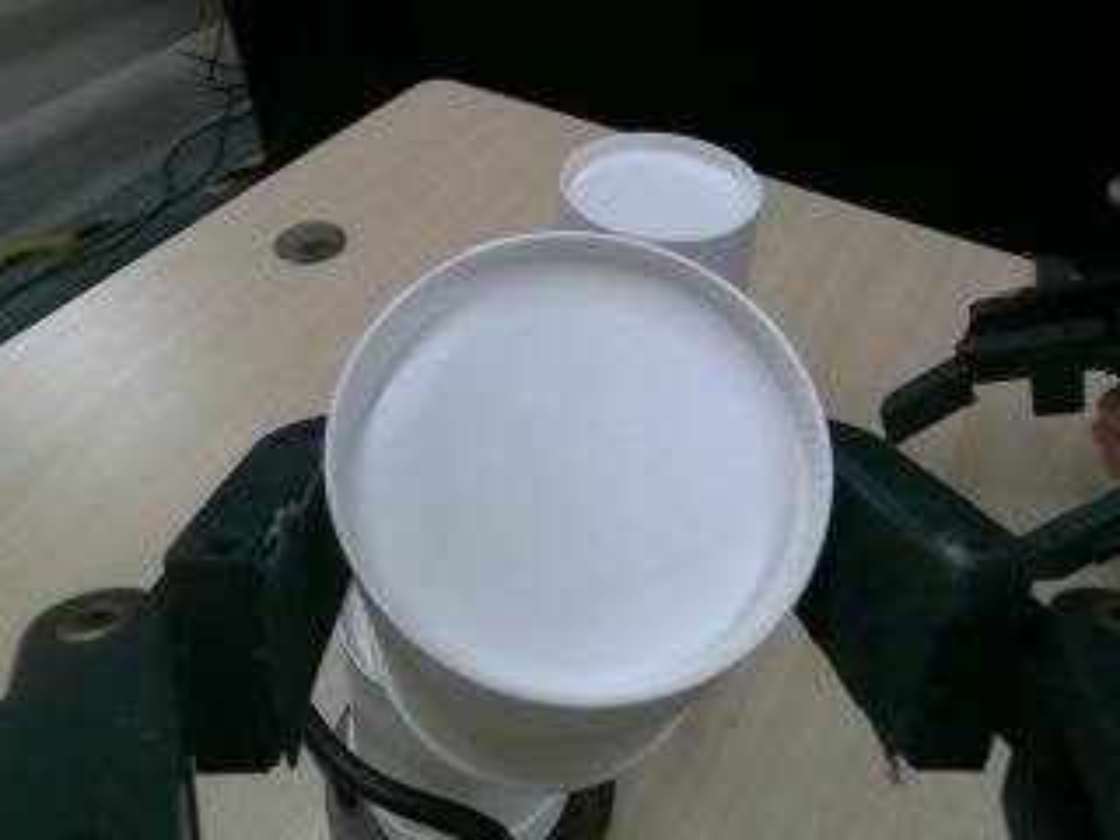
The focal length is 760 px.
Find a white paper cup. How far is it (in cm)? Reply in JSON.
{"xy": [656, 187], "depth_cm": 20.3}
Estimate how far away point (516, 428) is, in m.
0.082
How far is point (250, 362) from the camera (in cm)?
43.8
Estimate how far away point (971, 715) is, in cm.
7.2
